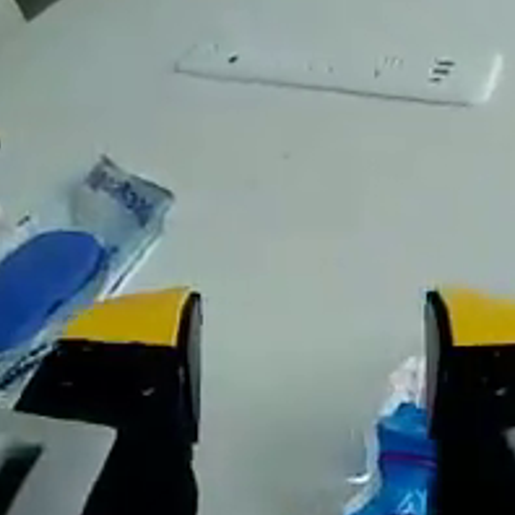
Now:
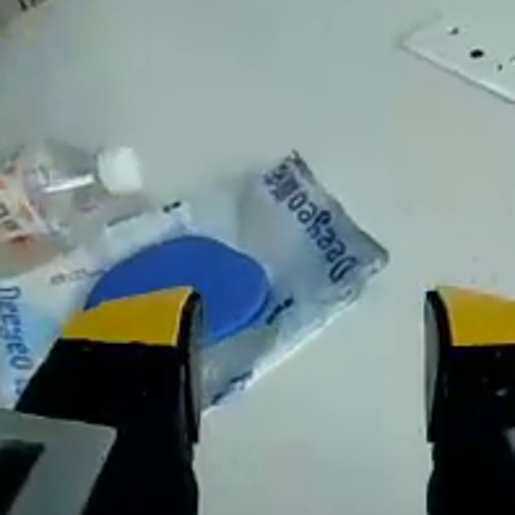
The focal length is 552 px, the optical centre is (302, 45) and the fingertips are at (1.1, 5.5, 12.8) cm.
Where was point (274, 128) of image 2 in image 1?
[90, 149]
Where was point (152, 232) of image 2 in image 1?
[12, 243]
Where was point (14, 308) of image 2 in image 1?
out of view
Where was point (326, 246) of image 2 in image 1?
[133, 205]
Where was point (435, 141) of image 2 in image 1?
[205, 122]
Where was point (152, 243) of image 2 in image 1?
[13, 250]
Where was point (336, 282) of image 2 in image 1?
[144, 225]
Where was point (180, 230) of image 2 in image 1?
[32, 234]
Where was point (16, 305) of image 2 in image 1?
out of view
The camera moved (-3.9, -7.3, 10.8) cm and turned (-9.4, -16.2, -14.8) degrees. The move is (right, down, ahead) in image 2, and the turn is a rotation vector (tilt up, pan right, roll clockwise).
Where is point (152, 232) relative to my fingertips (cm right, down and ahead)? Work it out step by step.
Same point in image 1: (12, 243)
Lens distortion: large, but it has little effect on this depth
Without the rotation = (12, 243) rotated by (9.4, 16.2, 14.8) degrees = (171, 81)
Parallax in y = 81 − 232 = -151 px
Pixels from centre = 81 − 45 = 36 px
Depth = (focal length × move down − pixels from centre × move ahead) ÷ parallax = (552 × (-7.3) − 36 × 10.8) ÷ (-151) = (-4029.6 − 388.8) ÷ (-151) = -4418.4 ÷ (-151) = 29.3 cm
Right of the camera ≈ -8.6 cm
Down from the camera ≈ 10.7 cm
From the fingertips = (right, down, depth) − fingertips = (-8.6, 10.7, 29.3) − (1.1, 5.5, 12.8) = (-9.7, 5.2, 16.5) cm
Is that point where the fingertips would close? no
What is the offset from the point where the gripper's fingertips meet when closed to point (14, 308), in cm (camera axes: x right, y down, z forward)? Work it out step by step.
Same point in image 1: out of view, so can't triangulate
Estimated depth ≈ 25.4 cm
Right of the camera ≈ -16.3 cm
Down from the camera ≈ 14.9 cm
From the fingertips = (right, down, depth) − fingertips = (-16.3, 14.9, 25.4) − (1.1, 5.5, 12.8) = (-17.4, 9.4, 12.6) cm
Is that point where the fingertips would close? no
